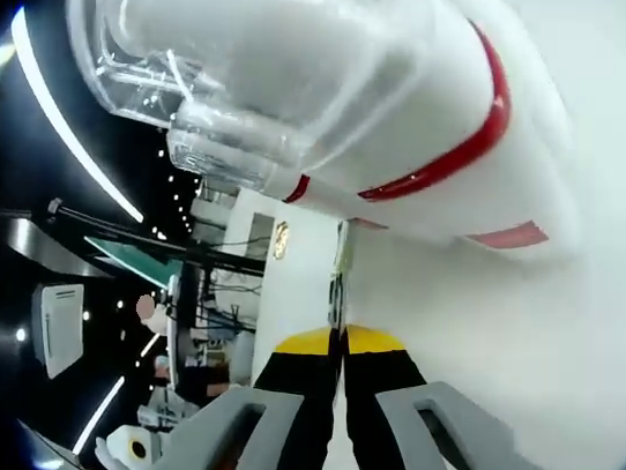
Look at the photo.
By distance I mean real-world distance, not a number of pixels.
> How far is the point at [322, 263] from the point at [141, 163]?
475.5 centimetres
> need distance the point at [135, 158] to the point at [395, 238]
463.3 centimetres
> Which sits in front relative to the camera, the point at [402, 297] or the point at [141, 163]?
the point at [402, 297]
